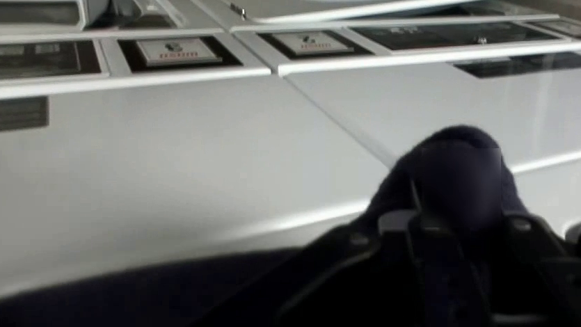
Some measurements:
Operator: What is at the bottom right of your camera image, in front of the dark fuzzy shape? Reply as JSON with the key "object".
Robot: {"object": "gripper fingers"}
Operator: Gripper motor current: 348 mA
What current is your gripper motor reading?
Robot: 348 mA
Operator: Check which of pixel x=558, y=275 and pixel x=365, y=190 is farther from the camera.
Robot: Pixel x=365, y=190.
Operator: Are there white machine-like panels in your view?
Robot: Yes, there are.
Operator: So how far away from us is the point at x=462, y=183 in this picture in cm?
Robot: 13.9 cm.
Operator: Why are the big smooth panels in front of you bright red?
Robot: The big smooth panels are white, not bright red.
